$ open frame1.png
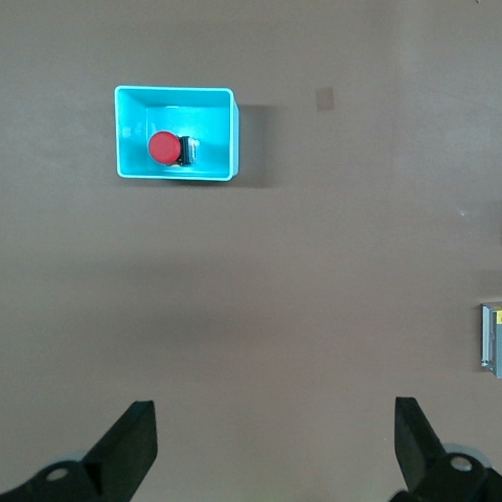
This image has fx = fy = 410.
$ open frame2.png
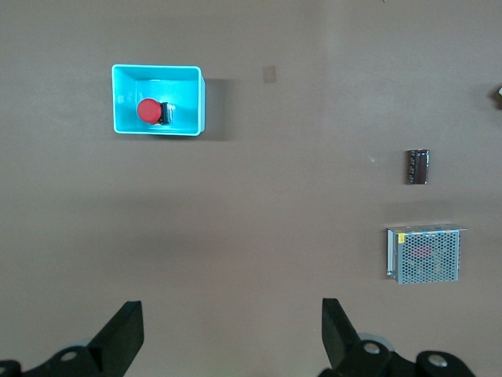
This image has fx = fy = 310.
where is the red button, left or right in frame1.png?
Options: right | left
left
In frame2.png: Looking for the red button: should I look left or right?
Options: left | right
left
